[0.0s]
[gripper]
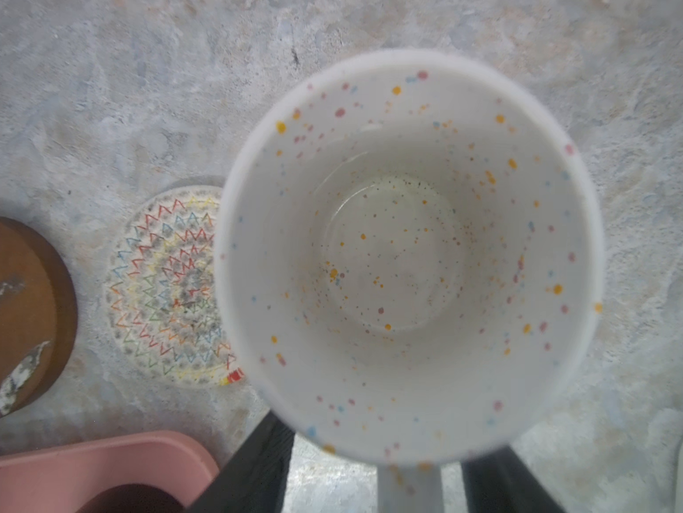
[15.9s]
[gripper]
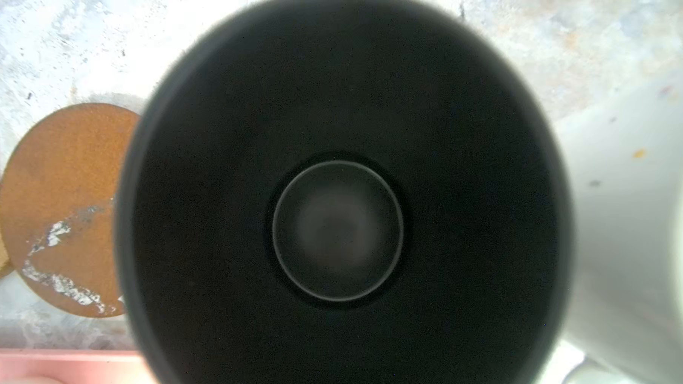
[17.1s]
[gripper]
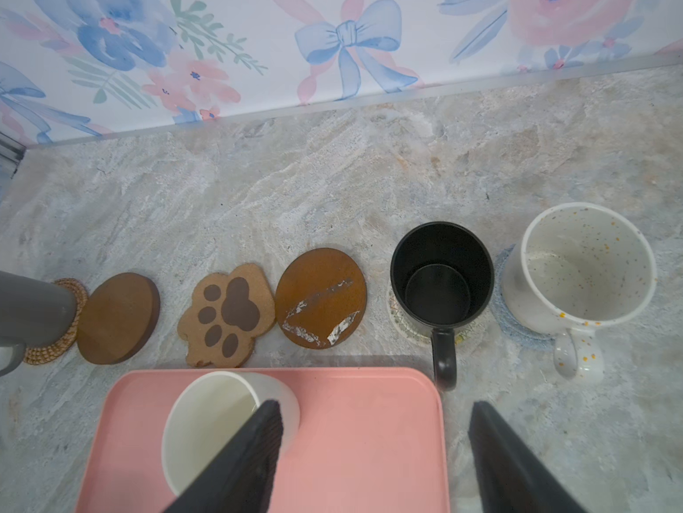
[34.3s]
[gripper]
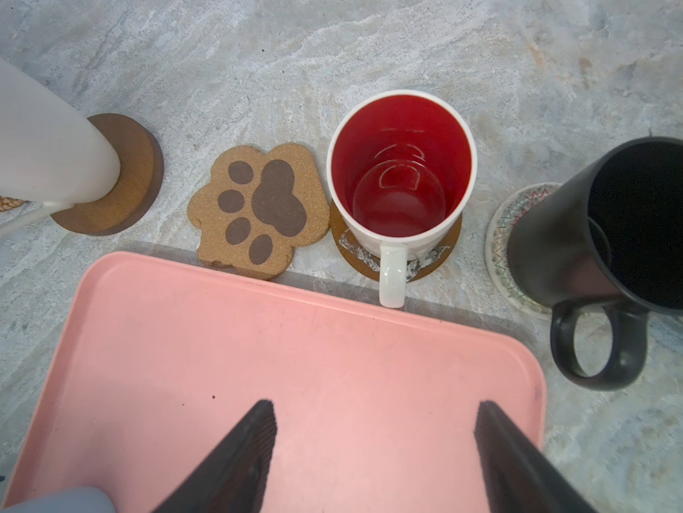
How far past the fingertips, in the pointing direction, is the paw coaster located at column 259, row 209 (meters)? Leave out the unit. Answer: 0.193
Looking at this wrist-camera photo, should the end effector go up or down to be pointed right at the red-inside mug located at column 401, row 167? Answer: up
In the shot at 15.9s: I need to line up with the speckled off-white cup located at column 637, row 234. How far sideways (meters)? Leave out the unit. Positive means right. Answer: +0.062
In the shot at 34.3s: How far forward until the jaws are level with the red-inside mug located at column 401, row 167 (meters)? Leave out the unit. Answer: 0.174
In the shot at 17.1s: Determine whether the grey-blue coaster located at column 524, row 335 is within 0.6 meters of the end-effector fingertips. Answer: Yep
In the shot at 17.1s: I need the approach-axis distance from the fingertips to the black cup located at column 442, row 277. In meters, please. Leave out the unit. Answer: 0.219
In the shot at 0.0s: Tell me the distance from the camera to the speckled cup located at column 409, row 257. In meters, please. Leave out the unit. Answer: 0.155
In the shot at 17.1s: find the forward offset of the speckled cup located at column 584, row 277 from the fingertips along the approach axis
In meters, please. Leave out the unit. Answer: 0.193
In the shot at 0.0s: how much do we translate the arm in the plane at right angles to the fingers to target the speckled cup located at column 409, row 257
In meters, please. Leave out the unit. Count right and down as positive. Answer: (+0.014, -0.014)
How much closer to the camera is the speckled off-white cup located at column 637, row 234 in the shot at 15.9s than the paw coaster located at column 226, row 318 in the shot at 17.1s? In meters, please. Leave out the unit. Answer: 0.317
